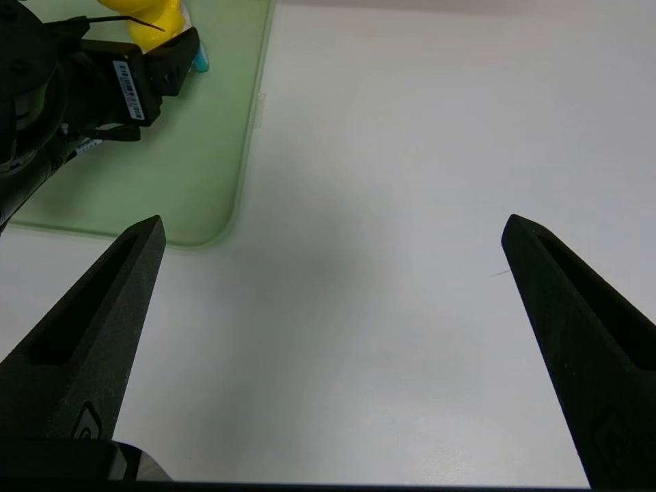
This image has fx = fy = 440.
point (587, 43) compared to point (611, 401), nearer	point (611, 401)
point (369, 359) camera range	12 in
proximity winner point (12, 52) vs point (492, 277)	point (12, 52)
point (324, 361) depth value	12 in
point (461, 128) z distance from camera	14 in
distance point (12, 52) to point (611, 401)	9 in
